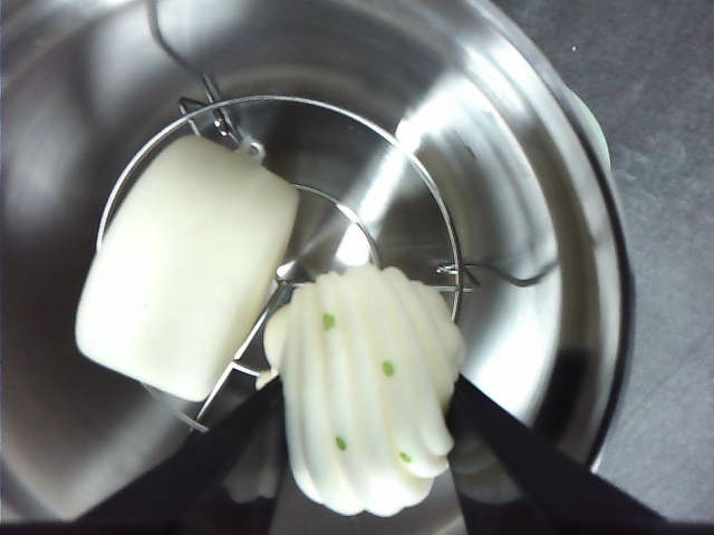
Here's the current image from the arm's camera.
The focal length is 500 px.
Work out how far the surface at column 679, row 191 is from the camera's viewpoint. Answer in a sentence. The z-distance from the camera to the surface at column 679, row 191 is 22.6 centimetres.
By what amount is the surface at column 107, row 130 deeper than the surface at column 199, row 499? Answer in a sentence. Seen from the camera, the surface at column 107, row 130 lies further off than the surface at column 199, row 499 by about 10.9 centimetres.
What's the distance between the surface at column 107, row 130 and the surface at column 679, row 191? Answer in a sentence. Going straight from the surface at column 107, row 130 to the surface at column 679, row 191 covers 23.7 centimetres.
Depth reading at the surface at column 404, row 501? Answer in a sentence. The depth of the surface at column 404, row 501 is 10.4 centimetres.
